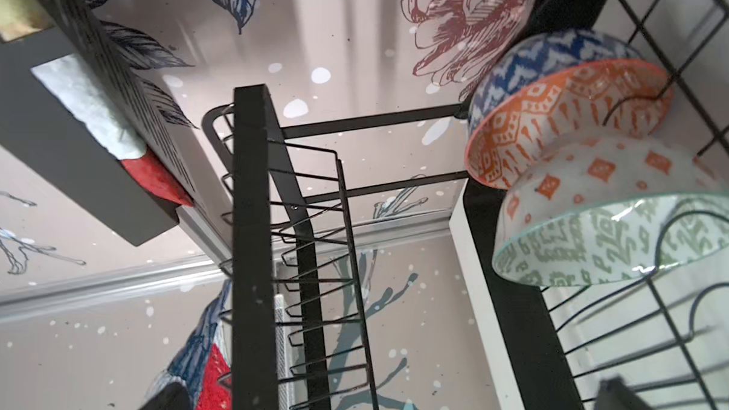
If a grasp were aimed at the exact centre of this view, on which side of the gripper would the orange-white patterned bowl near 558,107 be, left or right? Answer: Right.
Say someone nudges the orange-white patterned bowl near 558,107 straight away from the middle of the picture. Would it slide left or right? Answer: Right.
